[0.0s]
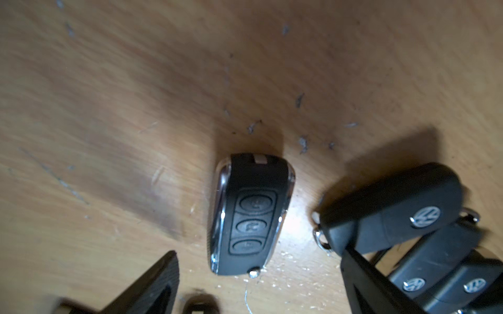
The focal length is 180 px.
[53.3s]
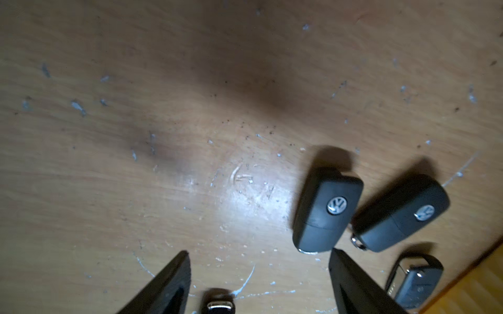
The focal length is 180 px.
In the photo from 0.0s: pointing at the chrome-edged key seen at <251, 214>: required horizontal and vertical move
0.003 m to the left / 0.034 m up
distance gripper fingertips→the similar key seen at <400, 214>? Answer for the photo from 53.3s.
0.103 m
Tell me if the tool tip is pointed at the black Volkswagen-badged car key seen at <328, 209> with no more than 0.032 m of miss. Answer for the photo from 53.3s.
Nope
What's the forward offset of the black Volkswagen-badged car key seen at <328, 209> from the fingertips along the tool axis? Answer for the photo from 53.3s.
0.025 m
